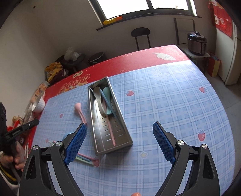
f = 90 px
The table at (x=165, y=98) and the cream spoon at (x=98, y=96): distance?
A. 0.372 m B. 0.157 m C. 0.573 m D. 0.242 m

D. 0.242 m

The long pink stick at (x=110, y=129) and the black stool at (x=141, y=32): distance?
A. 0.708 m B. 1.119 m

B. 1.119 m

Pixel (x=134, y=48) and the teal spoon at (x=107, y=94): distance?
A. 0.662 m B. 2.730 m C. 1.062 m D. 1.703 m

C. 1.062 m

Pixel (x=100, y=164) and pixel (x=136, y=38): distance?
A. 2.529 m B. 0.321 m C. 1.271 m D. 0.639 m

C. 1.271 m

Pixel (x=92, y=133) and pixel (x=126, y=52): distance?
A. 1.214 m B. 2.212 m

A. 1.214 m

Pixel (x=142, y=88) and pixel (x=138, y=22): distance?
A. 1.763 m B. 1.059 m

B. 1.059 m

